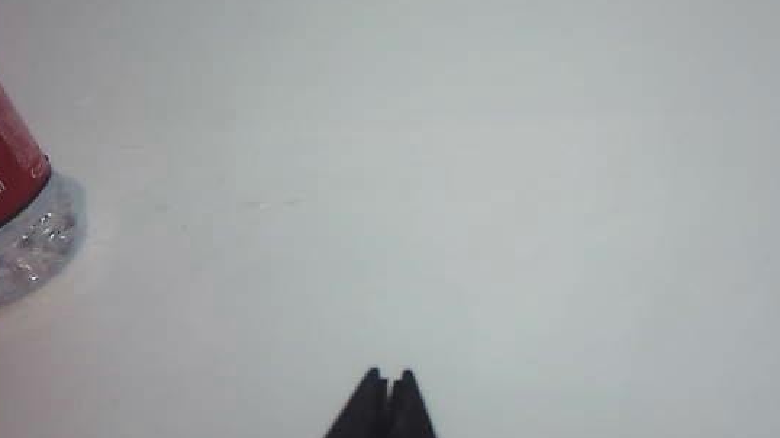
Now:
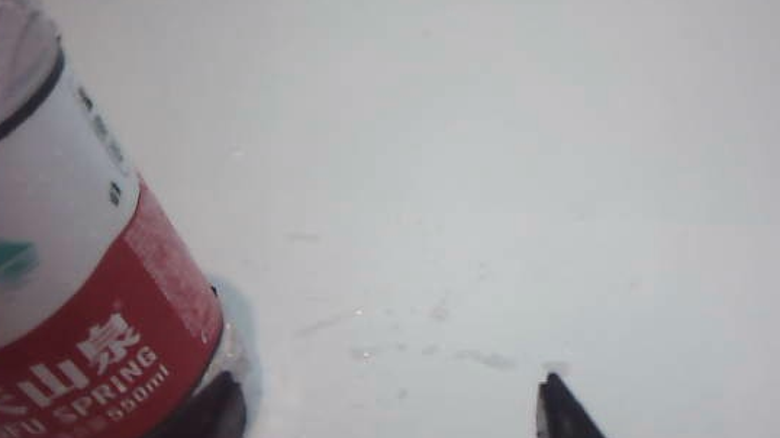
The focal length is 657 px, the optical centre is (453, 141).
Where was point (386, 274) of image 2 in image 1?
[187, 164]
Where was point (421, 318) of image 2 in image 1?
[206, 185]
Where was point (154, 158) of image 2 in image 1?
[21, 107]
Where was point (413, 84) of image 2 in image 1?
[233, 48]
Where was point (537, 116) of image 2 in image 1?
[319, 64]
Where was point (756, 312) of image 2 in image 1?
[425, 163]
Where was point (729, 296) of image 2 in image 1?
[413, 156]
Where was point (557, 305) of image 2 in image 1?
[301, 170]
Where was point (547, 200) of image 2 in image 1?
[311, 113]
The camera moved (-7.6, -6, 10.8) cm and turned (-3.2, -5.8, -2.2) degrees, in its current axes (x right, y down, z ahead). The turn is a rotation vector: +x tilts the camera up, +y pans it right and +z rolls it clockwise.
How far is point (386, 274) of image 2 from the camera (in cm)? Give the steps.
Match in image 1: (187, 164)
Lens distortion: small
Without the rotation = (187, 164) rotated by (3.2, 5.8, 2.2) degrees = (262, 118)
Disparity in y = 118 − 274 = -156 px
Pixels from centre = 118 − 141 = -23 px
Depth = (focal length × move down − pixels from centre × move ahead) / disparity = (657 × (-6) − (-23) × 10.8) / (-156) = (-3942 − (-248.4)) / (-156) = -3693.6 / (-156) = 23.7 cm
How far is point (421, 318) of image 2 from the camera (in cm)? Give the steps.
Match in image 1: (206, 185)
Lens distortion: small
Without the rotation = (206, 185) rotated by (3.2, 5.8, 2.2) degrees = (279, 139)
Disparity in y = 139 − 318 = -179 px
Pixels from centre = 139 − 141 = -2 px
Depth = (focal length × move down − pixels from centre × move ahead) / disparity = (657 × (-6) − (-2) × 10.8) / (-179) = (-3942 − (-21.6)) / (-179) = -3920.4 / (-179) = 21.9 cm
